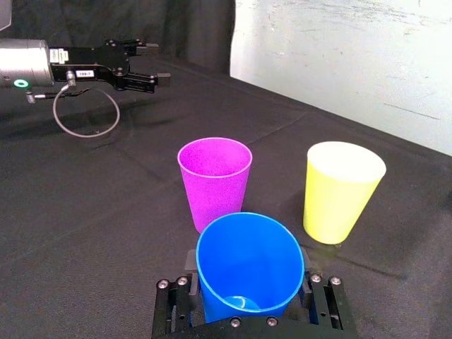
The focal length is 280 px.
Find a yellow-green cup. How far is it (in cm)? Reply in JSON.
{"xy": [340, 191], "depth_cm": 21.8}
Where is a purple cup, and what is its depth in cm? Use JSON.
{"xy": [214, 179], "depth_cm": 21.2}
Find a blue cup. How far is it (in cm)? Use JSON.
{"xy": [247, 253], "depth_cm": 18.2}
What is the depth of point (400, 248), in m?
0.263
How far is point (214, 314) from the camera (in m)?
0.149
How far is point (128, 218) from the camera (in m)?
0.287
